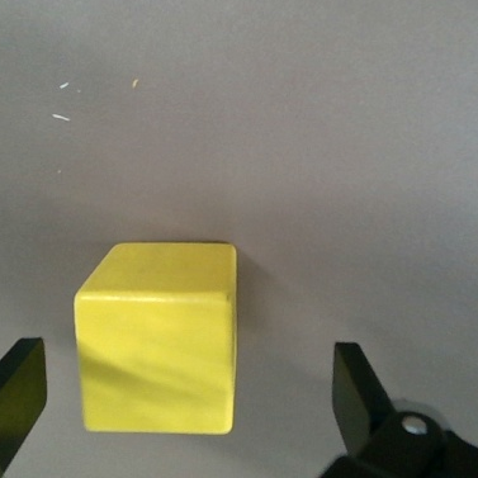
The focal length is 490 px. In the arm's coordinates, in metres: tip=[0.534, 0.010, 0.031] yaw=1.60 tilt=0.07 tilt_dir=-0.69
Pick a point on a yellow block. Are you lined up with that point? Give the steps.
Yellow block: pixel (156, 354)
Where the gripper would land: (193, 354)
Error right in the image: about -0.010 m
Error up in the image: about 0.006 m
Image right, in the arm's axes = (cos(yaw), sin(yaw)) = (cos(1.60), sin(1.60)) = (-0.029, 1.000)
Image up, in the arm's axes = (-sin(yaw), cos(yaw)) = (-1.000, -0.029)
Move = error right * image right + error up * image up = -0.010 * (-0.029, 1.000) + 0.006 * (-1.000, -0.029) = (-0.006, -0.010) m
Goal = tip + move = (0.534, 0.010) + (-0.006, -0.010) = (0.528, 0.000) m
Distance to move = sqrt((-0.006)^2 + (-0.010)^2) = 0.012 m
Lined up (within 0.02 m)? 0.012 < 0.02, so yes
